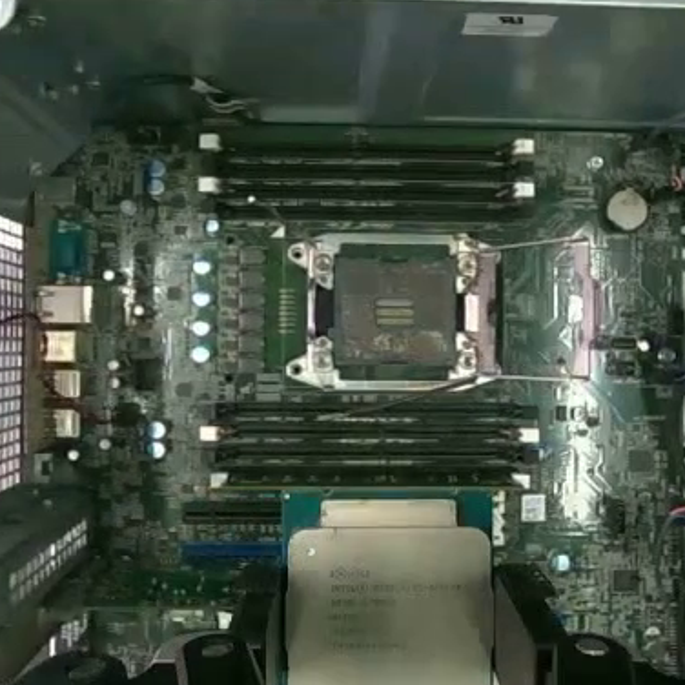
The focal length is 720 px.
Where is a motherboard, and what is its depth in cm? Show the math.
Location: (361, 363)
Opposite edges: (49, 435), (661, 431)
Span in pixels = √((661 - 49)² + (435 - 431)²) = 612 px
True span ≈ 29.3 cm
Depth = focal length × true span / span in pixels = 720 × 29.3 / 612 = 34.5 cm
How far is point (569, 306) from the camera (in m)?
0.355
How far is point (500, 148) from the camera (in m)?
0.352
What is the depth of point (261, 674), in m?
0.100
